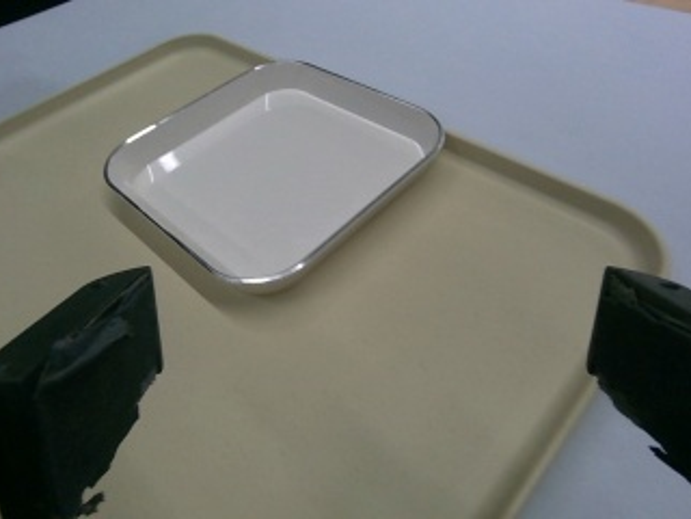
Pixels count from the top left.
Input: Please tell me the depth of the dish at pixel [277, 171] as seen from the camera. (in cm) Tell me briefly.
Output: The camera is 27.0 centimetres from the dish at pixel [277, 171].
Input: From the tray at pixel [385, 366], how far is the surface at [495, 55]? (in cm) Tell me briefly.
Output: 25.6 centimetres or so.
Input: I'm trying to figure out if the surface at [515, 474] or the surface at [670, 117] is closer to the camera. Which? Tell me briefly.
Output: The surface at [515, 474], I think.
